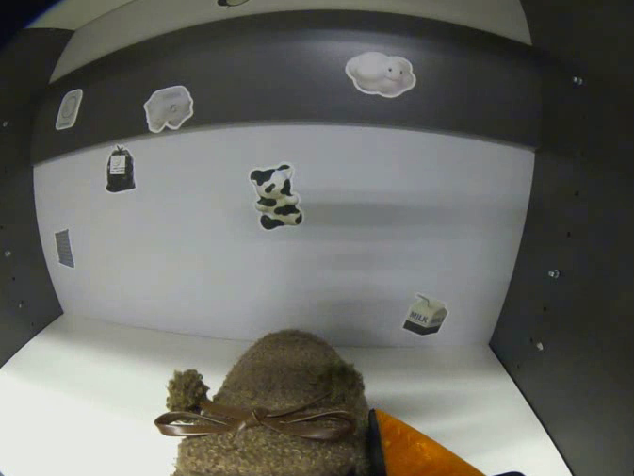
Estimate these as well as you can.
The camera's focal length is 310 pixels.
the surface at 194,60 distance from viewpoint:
19.1 centimeters
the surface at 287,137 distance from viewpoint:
21.0 centimeters
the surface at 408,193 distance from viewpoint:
21.7 centimeters
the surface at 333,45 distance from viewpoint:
18.5 centimeters
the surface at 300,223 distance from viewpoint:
23.1 centimeters
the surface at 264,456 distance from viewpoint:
7.0 centimeters
